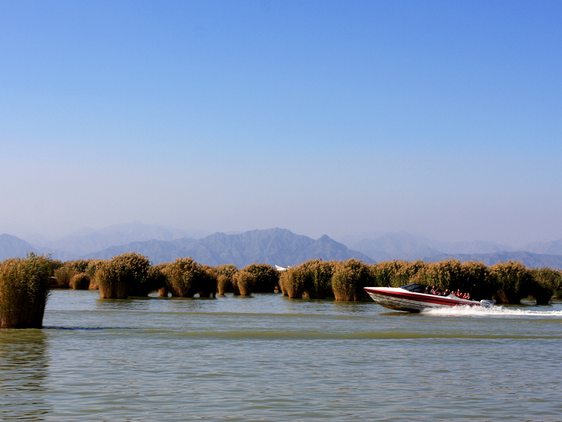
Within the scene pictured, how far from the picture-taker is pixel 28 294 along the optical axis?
2234cm

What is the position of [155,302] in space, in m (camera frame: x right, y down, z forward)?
(-7.95, 5.84, 42.93)

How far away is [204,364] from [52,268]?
29.7 feet

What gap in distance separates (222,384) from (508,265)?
1570 inches

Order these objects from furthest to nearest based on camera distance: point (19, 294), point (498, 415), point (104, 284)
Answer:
point (104, 284)
point (19, 294)
point (498, 415)

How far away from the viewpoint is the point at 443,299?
121ft

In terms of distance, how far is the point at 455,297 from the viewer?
37187 mm

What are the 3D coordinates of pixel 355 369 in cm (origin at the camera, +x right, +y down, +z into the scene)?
(174, 369, 1569)

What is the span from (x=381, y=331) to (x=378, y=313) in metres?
11.3

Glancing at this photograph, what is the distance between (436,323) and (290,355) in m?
13.4

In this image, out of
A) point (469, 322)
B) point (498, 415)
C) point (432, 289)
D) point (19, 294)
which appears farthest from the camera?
point (432, 289)

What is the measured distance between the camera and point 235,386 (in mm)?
13326

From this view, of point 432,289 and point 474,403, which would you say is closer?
point 474,403

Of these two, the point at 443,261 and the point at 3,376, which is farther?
the point at 443,261

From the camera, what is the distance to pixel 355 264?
162 feet

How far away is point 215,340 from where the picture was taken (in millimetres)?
21545

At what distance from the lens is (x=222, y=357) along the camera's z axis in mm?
17510

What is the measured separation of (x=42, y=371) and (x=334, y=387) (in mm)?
6411

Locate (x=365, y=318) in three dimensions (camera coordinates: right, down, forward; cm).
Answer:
(405, 515, 3238)

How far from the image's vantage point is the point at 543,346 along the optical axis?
20.7m

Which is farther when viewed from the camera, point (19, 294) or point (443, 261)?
point (443, 261)

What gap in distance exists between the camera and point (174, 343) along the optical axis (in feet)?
67.1

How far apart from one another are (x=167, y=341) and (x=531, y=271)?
138 feet
